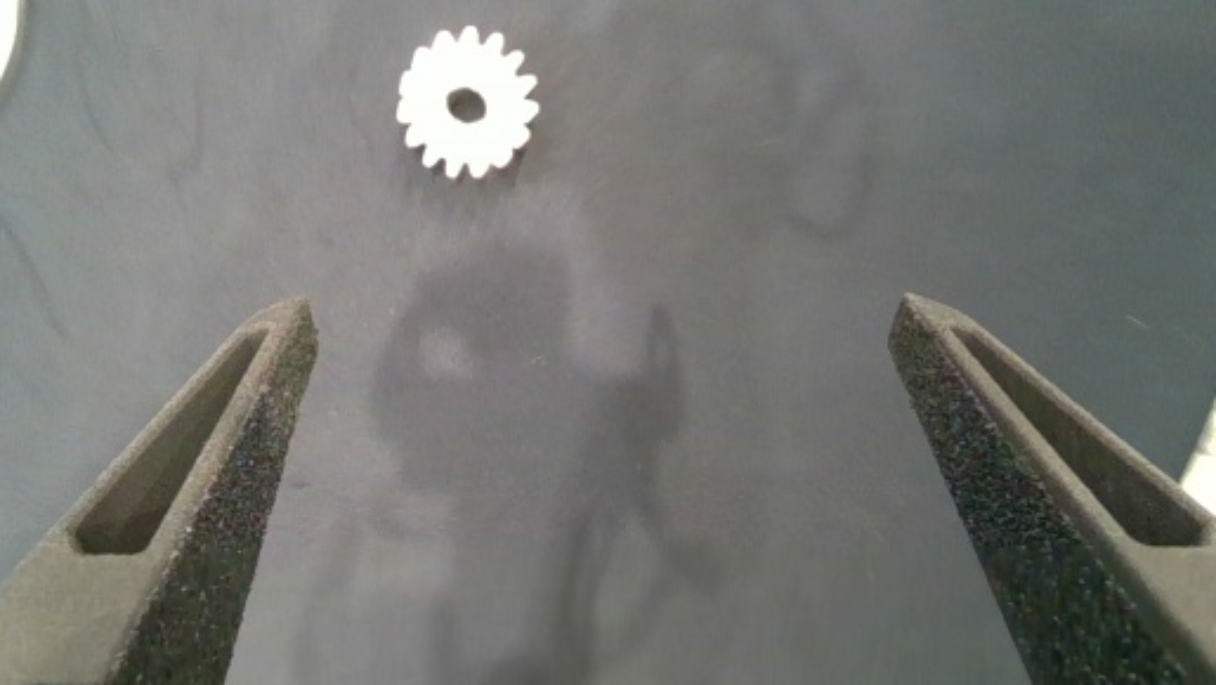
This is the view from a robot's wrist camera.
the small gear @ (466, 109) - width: 0.05 meters
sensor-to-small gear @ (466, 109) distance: 0.29 meters
